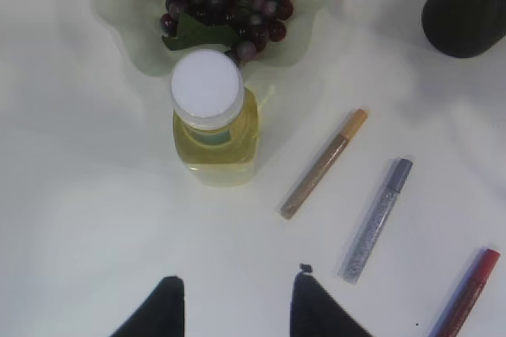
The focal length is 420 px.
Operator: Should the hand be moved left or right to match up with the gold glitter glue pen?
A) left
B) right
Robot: B)
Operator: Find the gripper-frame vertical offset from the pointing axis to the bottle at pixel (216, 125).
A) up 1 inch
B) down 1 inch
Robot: A)
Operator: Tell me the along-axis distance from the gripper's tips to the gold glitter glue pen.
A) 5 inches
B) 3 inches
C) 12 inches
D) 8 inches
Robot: C)
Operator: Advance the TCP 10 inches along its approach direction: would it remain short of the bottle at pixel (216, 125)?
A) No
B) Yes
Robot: A)
